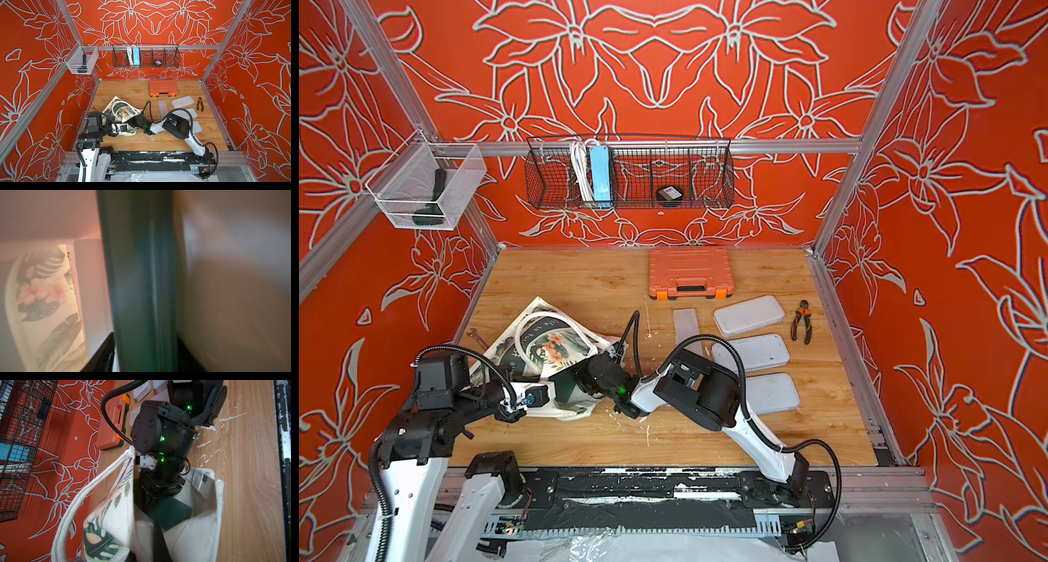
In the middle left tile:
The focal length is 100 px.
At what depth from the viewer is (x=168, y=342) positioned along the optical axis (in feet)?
0.250

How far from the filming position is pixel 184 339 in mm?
83

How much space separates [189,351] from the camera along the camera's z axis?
7.1 centimetres

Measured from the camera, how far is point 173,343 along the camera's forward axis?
77 millimetres

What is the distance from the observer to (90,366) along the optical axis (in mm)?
60

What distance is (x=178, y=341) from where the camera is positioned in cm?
8.2
